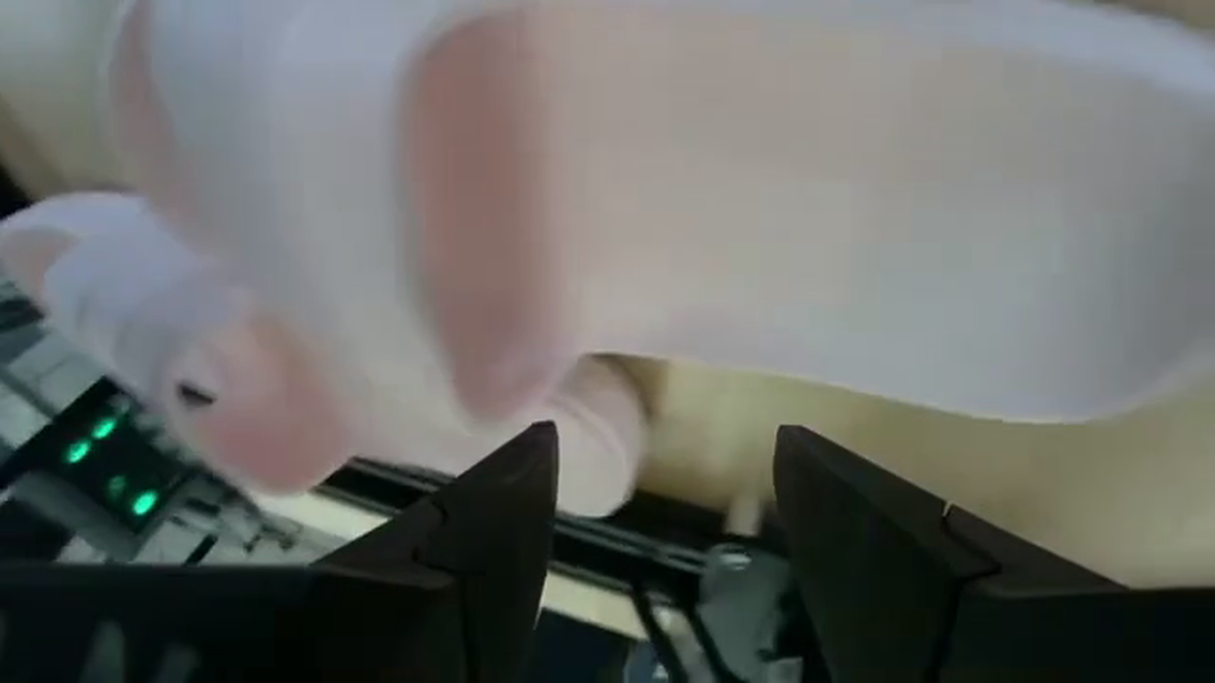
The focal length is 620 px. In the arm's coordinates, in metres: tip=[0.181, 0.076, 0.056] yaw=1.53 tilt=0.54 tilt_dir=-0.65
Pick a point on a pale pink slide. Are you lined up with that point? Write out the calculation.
Pale pink slide: pixel (762, 209)
Going straight down, the gripper lands at: (741, 242)
Gap right in the picture ≈ 0.004 m
Gap up in the picture ≈ 0.010 m
Picture right, in the arm's axes = (cos(yaw), sin(yaw)) = (cos(1.53), sin(1.53)) = (0.041, 0.999)
Picture up, in the arm's axes = (-sin(yaw), cos(yaw)) = (-0.999, 0.041)
Move = gap right · picture right + gap up · picture up = 0.004 · (0.041, 0.999) + 0.010 · (-0.999, 0.041) = (-0.010, 0.004) m
Target = tip + move = (0.181, 0.076) + (-0.010, 0.004) = (0.171, 0.080) m
Length of the move = √((-0.010)² + 0.004²) = 0.011 m
Lined up (within 0.02 m)? 0.011 < 0.02, so yes
